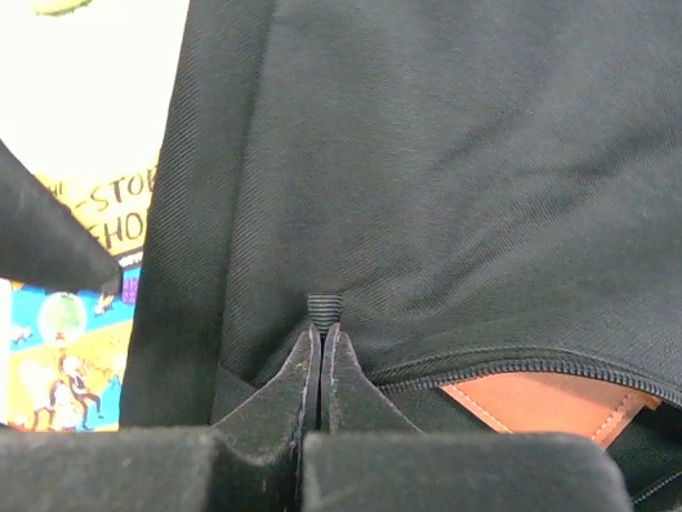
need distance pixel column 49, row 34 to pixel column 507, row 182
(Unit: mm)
Around 326mm
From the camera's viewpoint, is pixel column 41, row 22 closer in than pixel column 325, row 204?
No
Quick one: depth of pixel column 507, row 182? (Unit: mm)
Around 175mm
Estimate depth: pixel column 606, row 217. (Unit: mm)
Around 168mm
